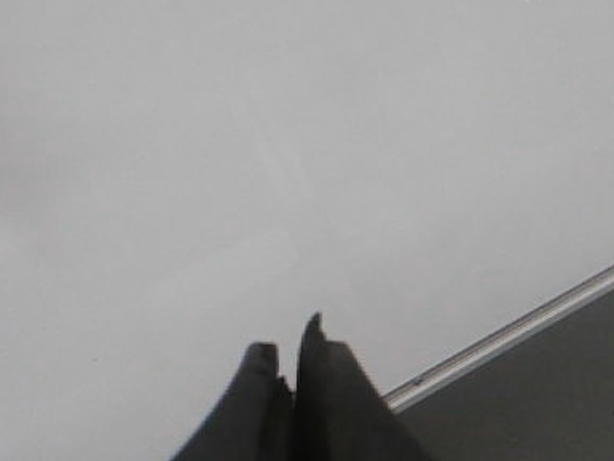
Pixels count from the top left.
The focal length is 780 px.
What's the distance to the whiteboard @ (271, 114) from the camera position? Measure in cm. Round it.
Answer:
36 centimeters.
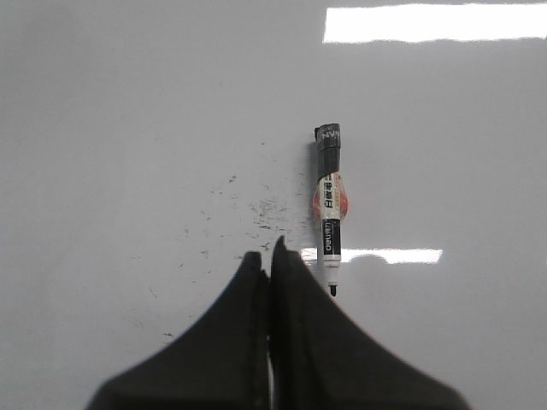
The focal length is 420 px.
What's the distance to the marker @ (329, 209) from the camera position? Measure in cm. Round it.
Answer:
32 centimeters.
